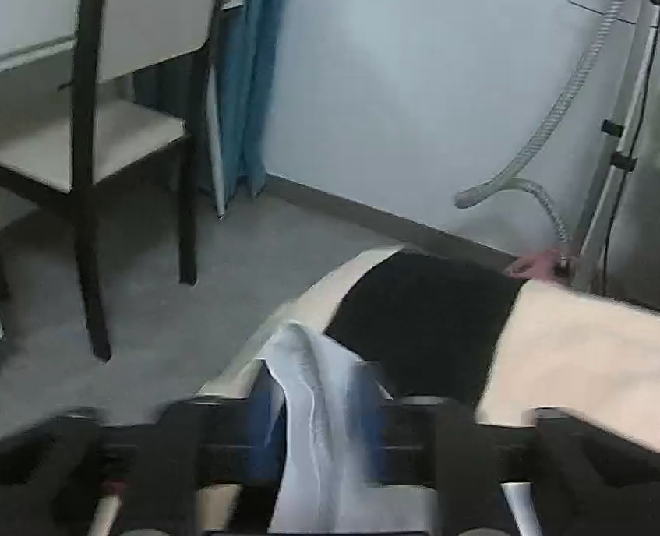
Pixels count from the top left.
What's the distance between the surface at (x=630, y=246) and the surface at (x=644, y=264) (m)? Just the number.
Answer:
0.060
Which one's further back, the surface at (x=408, y=476) or the surface at (x=644, y=264)?
Answer:
surface at (x=644, y=264)
What's the depth of the surface at (x=630, y=246) in this frame (m)? Just the number.
Answer:
1.245
When you look at this picture and think about how far things are from the camera, which would you say is nearer, the surface at (x=204, y=43) or the surface at (x=40, y=220)?
Answer:
surface at (x=204, y=43)
Distance of the surface at (x=645, y=347) from the lens (m)? Just the number.
Answer:
0.312
Say the depth of the surface at (x=434, y=364). [m] Just the number.
Answer:
0.288
Distance of the surface at (x=434, y=364) relative to the surface at (x=204, y=43) (m)? Just the number.
Answer:
0.940
